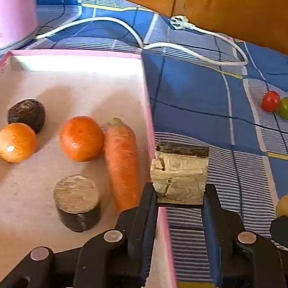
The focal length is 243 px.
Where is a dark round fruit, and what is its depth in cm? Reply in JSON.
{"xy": [26, 115], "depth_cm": 19.6}
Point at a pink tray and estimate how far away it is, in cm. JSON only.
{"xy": [141, 90], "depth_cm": 26.5}
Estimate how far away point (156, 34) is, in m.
0.41
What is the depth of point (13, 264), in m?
0.12
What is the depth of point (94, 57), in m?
0.29
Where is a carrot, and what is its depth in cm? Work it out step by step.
Position in the image: (122, 163)
Edges: (106, 167), (139, 160)
Apparent size = sqrt((139 - 106)**2 + (167 - 160)**2) = 34 px
True size ~ 2.7 cm
Depth = focal length * true size / apparent size = 243 * 2.7 / 34 = 19.3 cm
